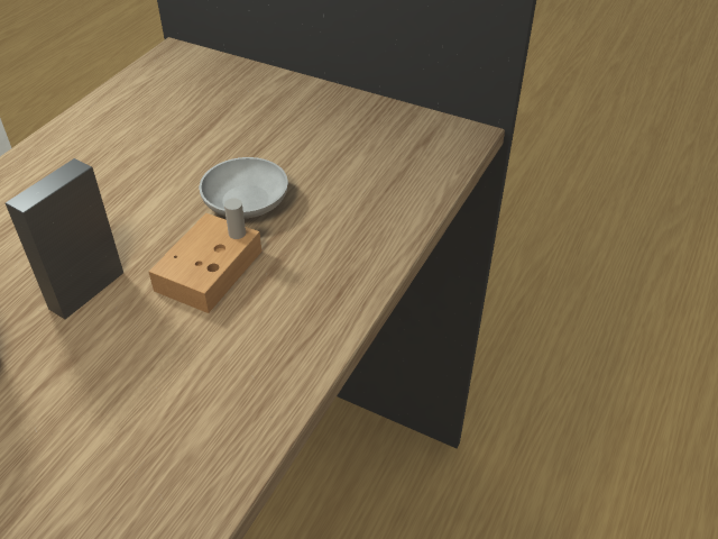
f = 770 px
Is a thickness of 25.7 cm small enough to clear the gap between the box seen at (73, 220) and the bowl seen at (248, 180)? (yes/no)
No.
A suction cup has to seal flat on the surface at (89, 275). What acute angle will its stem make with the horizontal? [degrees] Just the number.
0
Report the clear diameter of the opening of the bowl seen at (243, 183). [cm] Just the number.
12.1
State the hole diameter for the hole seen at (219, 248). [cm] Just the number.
1.6
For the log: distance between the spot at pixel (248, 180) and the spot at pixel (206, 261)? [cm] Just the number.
21.0
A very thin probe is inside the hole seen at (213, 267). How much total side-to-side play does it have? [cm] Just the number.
1.6
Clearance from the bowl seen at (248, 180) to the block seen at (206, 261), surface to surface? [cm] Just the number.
1.7
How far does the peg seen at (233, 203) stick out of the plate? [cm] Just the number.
5.1
